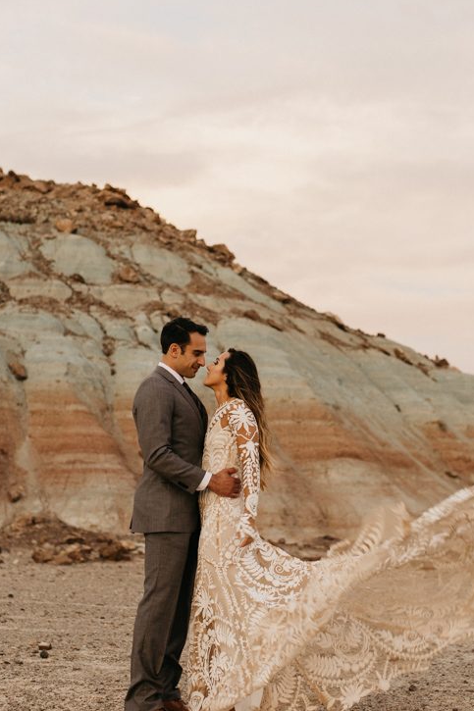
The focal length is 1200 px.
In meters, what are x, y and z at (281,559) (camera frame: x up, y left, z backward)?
(-1.21, -0.26, -7.12)

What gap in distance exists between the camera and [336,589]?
22.1 ft

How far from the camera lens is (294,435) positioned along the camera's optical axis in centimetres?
2762

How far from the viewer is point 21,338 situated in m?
28.2

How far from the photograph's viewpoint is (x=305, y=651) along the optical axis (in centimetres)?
694

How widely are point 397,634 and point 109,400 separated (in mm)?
20548

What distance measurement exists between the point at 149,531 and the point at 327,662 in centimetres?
131

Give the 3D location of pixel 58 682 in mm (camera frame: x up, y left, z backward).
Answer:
(-2429, 1327, -8972)

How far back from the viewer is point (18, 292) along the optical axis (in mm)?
30844

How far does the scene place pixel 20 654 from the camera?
1026 centimetres

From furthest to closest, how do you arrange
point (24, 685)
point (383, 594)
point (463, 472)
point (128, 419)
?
point (463, 472) → point (128, 419) → point (24, 685) → point (383, 594)

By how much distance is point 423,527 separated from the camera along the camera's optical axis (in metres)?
6.90

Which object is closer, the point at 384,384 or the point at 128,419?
the point at 128,419

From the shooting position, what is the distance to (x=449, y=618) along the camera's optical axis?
705cm

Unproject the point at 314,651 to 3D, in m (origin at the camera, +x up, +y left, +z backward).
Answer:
(-1.72, -0.45, -6.96)

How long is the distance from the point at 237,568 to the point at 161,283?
84.9ft

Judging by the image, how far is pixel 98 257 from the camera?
33.1 m

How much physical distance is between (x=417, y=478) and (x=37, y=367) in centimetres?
944

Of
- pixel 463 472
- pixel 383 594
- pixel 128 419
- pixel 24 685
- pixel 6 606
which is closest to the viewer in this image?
pixel 383 594

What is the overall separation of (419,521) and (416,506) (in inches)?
807

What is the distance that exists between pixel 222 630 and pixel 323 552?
51.0 feet

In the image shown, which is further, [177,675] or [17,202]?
[17,202]
